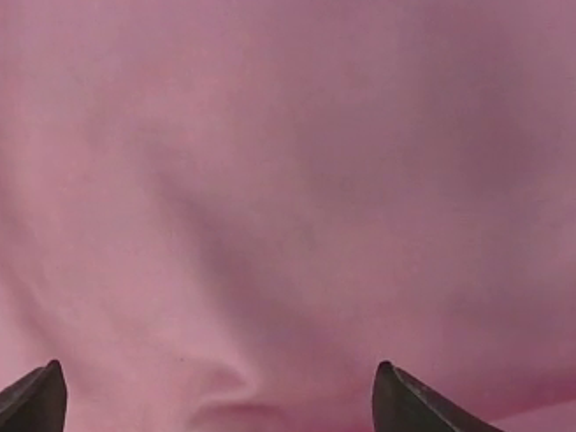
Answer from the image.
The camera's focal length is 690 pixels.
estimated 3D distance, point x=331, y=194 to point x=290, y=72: 3.3 cm.
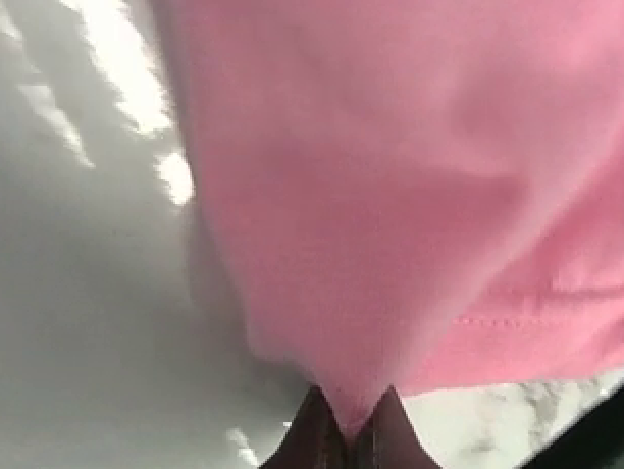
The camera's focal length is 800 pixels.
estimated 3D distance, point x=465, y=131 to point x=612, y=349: 7.1 cm.
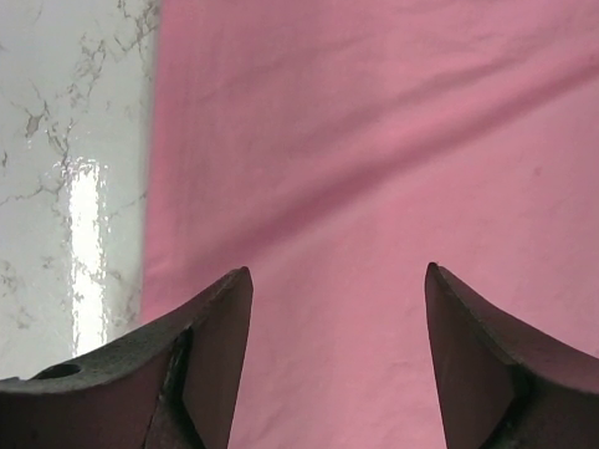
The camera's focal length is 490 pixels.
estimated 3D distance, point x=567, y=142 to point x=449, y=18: 12.9 cm.
